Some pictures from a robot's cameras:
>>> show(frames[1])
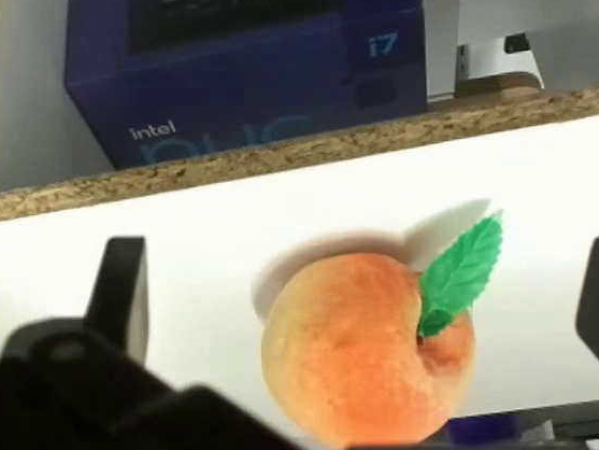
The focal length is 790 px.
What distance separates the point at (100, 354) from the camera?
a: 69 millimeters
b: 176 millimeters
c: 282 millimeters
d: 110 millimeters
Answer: d
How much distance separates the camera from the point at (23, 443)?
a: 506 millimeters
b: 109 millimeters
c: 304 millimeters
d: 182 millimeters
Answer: b
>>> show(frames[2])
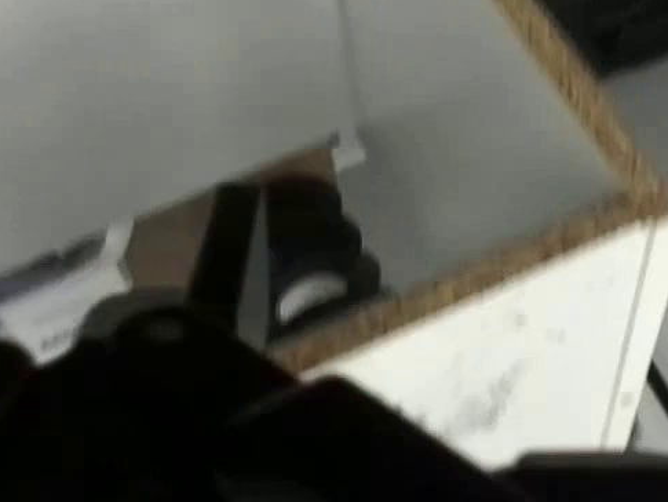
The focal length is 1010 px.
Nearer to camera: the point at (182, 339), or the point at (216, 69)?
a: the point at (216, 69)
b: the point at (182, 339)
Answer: b
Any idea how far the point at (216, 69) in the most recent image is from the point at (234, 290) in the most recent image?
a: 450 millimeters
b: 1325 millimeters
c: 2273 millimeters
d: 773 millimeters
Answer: a
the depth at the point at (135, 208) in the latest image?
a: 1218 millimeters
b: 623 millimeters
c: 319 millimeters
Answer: b
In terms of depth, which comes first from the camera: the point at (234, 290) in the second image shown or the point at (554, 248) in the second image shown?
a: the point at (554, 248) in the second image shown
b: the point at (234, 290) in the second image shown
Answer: b
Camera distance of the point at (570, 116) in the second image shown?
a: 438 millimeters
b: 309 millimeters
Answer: b
